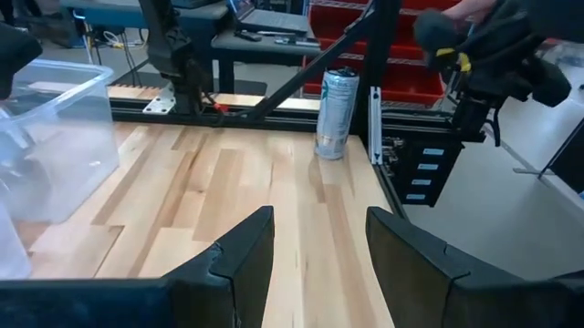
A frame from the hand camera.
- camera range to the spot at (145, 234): 363 mm
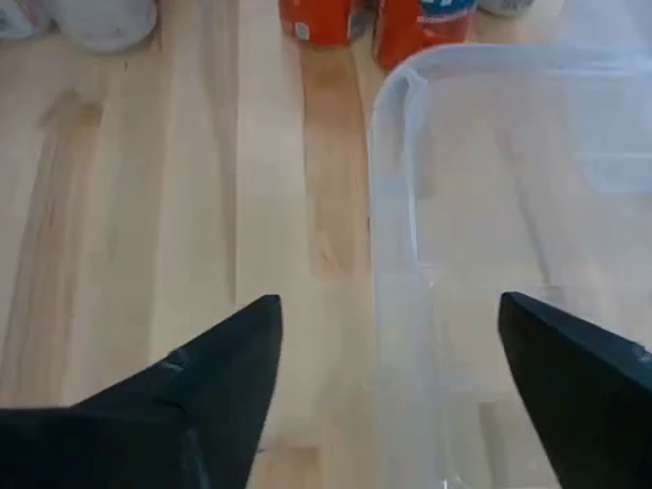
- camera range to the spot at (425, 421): 236 mm
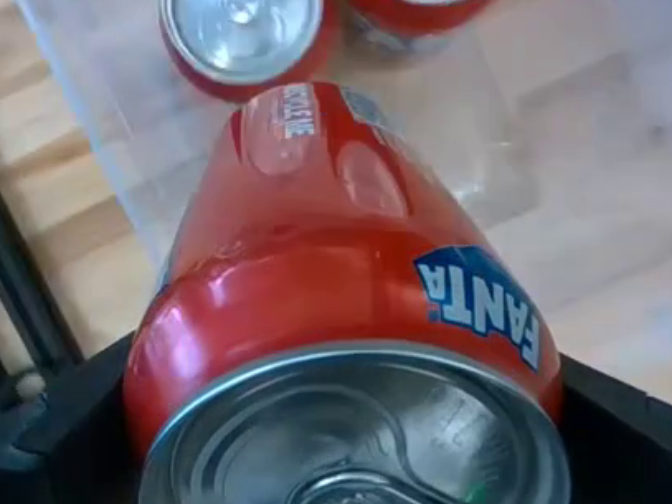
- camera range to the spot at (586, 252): 325 mm
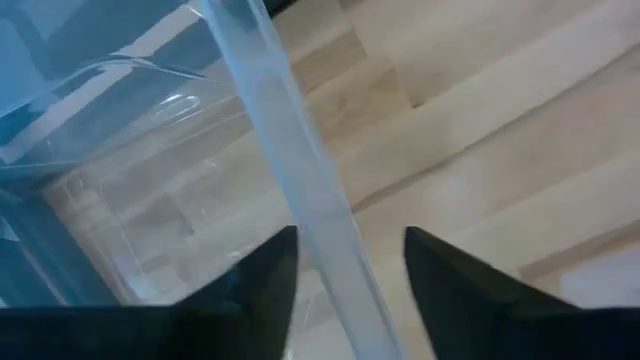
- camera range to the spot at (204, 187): 241 mm
